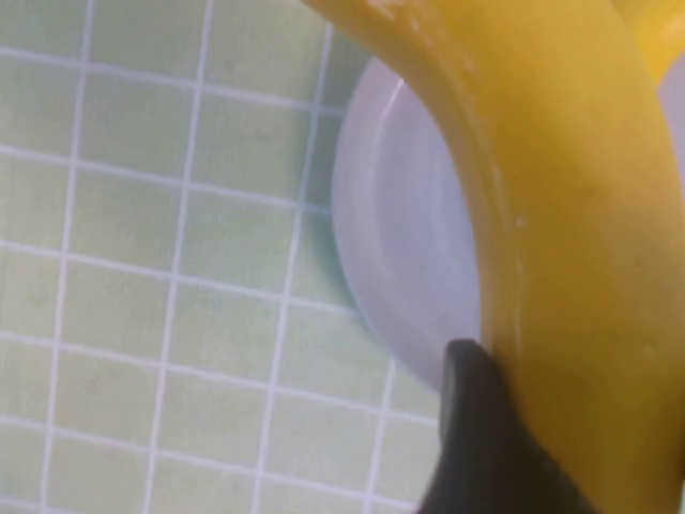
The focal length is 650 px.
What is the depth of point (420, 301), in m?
0.274
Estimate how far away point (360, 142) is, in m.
0.261
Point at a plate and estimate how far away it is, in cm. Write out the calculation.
Position in the image: (400, 214)
Opposite edges: (367, 68), (438, 389)
Apparent span = √((438 − 367)² + (389 − 68)²) = 329 px
Physical span ≈ 13.5 cm
Distance = focal length × physical span ÷ apparent span = 650 × 13.5 ÷ 329 = 26.7 cm
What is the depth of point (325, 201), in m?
0.266
